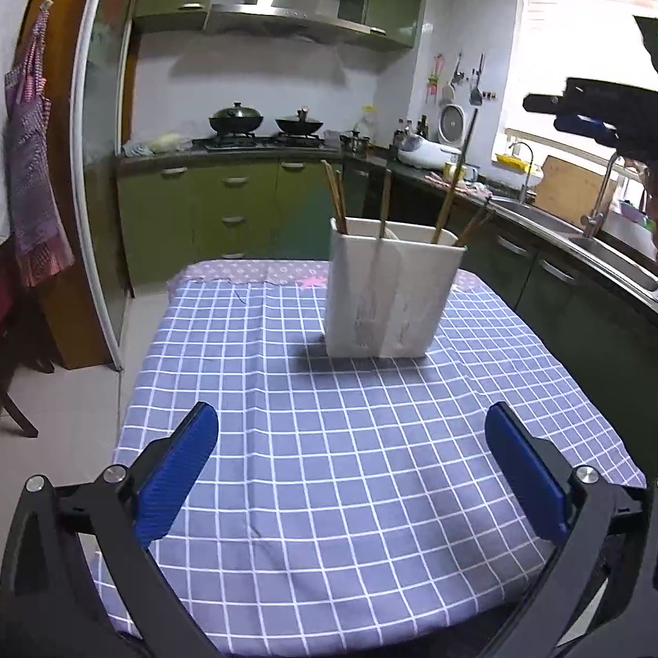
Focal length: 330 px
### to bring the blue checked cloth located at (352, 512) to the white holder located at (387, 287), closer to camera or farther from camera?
Farther

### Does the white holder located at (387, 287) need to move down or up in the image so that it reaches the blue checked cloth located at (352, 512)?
Down

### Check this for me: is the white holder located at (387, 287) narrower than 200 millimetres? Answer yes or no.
Yes

